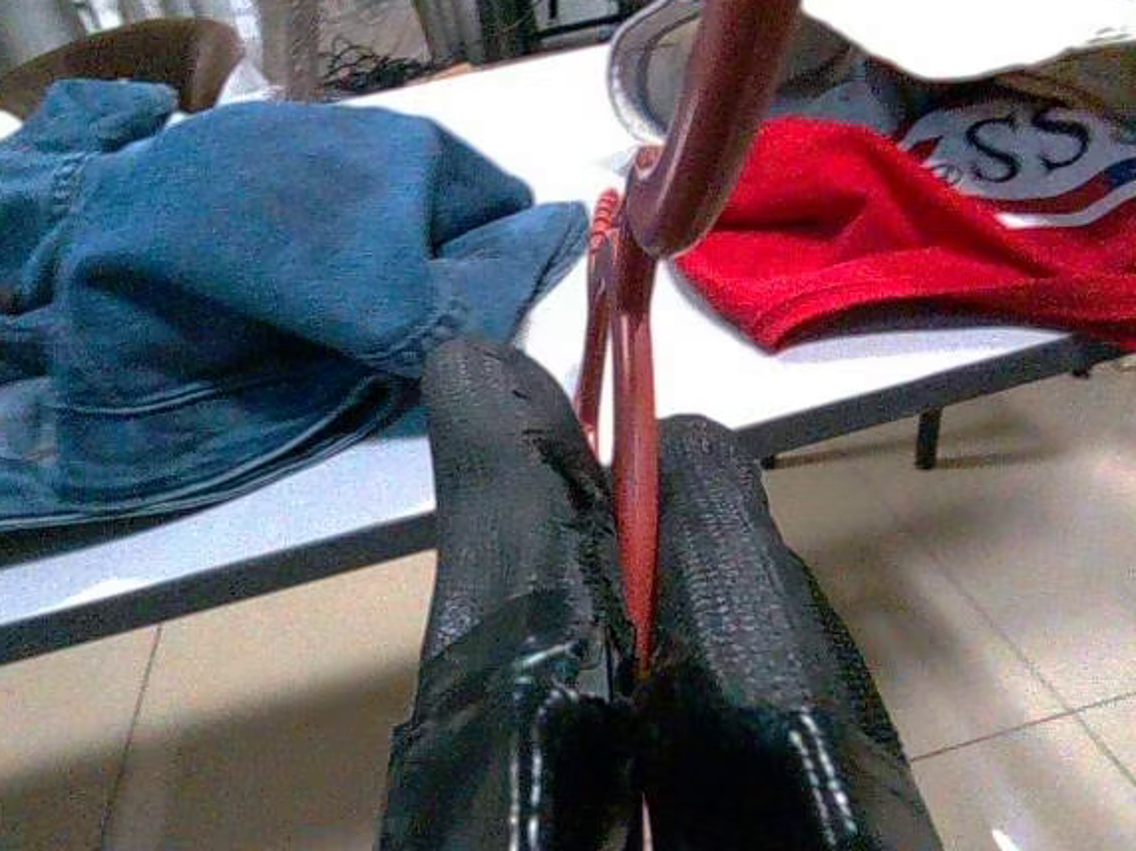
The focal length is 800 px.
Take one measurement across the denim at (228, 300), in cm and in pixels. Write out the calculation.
True size ≈ 13.1 cm
Edges: (189, 118), (267, 479)
Apparent size = √((267 - 189)² + (479 - 118)²) = 369 px
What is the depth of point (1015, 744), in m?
0.865
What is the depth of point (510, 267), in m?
0.341
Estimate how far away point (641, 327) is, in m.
0.086
